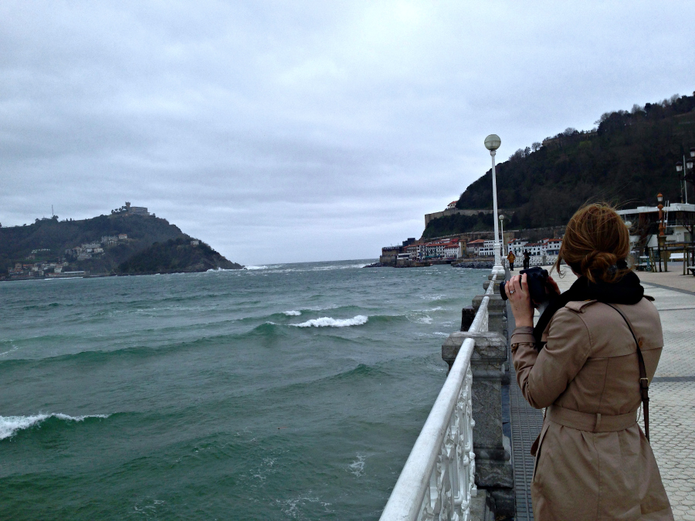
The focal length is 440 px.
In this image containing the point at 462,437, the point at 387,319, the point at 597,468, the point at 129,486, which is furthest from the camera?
the point at 387,319

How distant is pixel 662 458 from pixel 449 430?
2.99m

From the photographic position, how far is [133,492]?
21.1ft

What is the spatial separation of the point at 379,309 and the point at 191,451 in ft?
63.2

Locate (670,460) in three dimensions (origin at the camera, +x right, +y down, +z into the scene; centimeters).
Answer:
(268, 166, 366)

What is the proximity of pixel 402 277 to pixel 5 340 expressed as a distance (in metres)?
58.2

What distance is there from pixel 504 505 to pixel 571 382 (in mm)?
2154

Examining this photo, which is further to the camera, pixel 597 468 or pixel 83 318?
pixel 83 318

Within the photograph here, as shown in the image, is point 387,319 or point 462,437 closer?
point 462,437

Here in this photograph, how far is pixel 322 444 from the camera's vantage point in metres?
7.35

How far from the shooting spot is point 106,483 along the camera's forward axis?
6750 millimetres

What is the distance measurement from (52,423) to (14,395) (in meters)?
4.01

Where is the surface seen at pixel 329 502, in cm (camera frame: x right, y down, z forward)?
(-23, 313, 571)

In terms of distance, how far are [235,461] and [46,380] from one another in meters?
10.2

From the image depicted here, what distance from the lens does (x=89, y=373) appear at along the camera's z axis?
1428cm

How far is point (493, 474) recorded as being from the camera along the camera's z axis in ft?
10.2

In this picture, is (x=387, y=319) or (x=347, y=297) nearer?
(x=387, y=319)

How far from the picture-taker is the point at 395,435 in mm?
7461

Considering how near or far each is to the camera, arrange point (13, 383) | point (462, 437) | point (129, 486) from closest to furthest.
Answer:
1. point (462, 437)
2. point (129, 486)
3. point (13, 383)

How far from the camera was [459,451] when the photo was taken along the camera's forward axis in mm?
2111

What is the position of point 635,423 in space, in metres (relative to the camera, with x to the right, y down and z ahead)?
(1.00, 0.57, 1.53)

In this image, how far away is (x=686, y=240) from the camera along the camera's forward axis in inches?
1908

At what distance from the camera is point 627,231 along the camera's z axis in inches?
59.2
